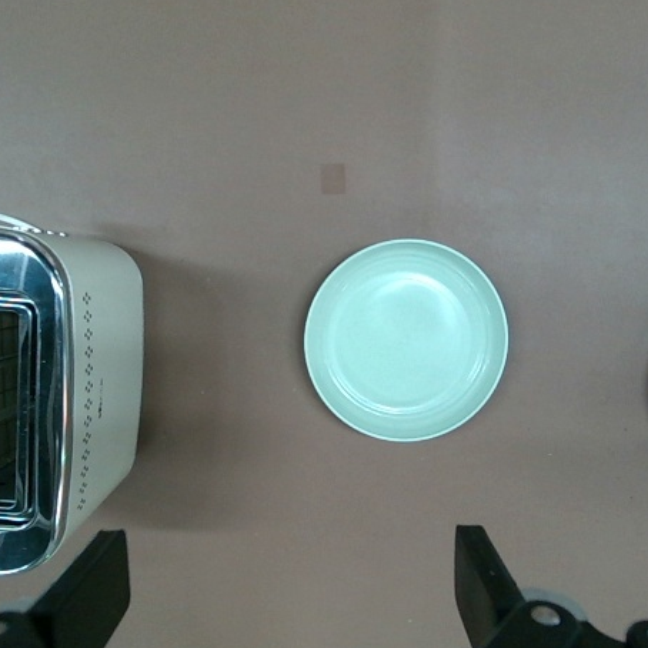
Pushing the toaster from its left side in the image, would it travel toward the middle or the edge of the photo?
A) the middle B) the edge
A) the middle
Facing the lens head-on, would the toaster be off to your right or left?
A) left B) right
B) right
